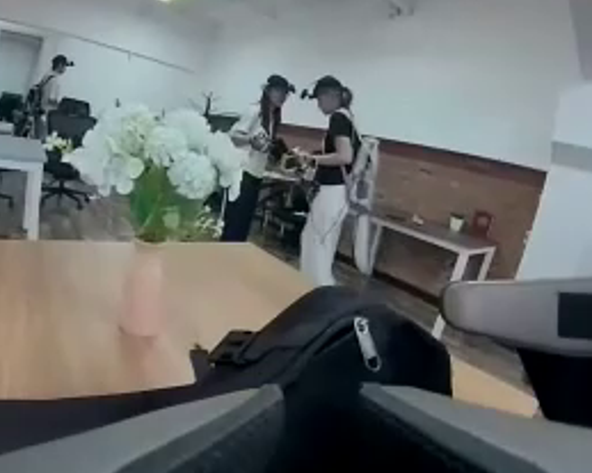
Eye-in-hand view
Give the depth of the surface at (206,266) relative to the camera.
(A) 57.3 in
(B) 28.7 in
B
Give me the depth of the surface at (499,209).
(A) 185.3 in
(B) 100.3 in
B
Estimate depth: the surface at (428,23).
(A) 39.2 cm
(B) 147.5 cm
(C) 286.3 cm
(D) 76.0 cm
C
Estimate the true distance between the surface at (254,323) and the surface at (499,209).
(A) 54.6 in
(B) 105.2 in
B
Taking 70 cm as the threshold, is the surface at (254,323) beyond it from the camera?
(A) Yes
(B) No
B
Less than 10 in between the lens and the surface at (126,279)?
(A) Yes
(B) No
B
